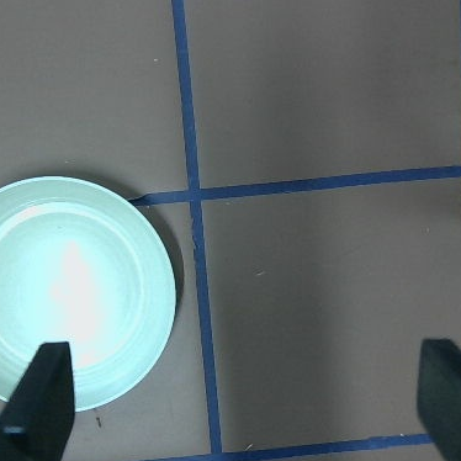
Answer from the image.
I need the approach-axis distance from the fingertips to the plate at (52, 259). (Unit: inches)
12.6 inches
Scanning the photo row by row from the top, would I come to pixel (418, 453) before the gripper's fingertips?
no
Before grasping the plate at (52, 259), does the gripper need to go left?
yes
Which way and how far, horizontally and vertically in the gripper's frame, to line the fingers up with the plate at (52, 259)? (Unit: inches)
left by 5.8 inches / down by 2.7 inches
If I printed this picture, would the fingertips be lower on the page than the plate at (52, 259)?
yes
